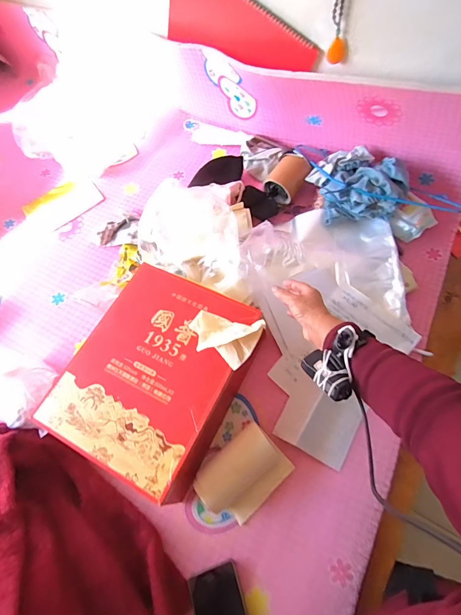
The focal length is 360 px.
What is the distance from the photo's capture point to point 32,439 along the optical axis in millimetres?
690

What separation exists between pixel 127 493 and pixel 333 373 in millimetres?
443

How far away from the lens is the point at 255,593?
1.955ft

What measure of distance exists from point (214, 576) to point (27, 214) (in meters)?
1.016

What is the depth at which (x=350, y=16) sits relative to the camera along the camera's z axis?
65.6cm

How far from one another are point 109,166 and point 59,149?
0.555 ft

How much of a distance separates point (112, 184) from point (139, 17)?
1.740 feet

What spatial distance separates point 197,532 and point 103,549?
0.151 meters

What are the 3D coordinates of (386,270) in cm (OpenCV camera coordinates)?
(33.1, -7.9, 73.6)

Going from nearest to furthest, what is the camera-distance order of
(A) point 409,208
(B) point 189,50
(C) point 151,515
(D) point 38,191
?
1. (C) point 151,515
2. (A) point 409,208
3. (B) point 189,50
4. (D) point 38,191

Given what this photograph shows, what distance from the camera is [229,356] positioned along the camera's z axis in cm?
63.7

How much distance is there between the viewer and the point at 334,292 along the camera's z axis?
2.469ft

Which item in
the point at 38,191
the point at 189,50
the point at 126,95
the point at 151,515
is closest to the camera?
the point at 151,515

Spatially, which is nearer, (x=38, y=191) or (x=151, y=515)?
(x=151, y=515)

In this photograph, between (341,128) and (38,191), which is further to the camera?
(38,191)

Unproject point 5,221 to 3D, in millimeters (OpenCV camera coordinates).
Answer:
(-635, -246, 1026)

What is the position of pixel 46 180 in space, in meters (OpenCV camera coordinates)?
(-0.554, -0.387, 1.080)

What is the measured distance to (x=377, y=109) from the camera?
728 millimetres

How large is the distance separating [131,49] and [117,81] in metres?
0.119

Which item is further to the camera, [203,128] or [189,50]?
[203,128]

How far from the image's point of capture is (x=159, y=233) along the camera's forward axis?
0.745 metres

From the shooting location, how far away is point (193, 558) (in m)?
0.628

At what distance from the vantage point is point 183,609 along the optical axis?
1.889 ft
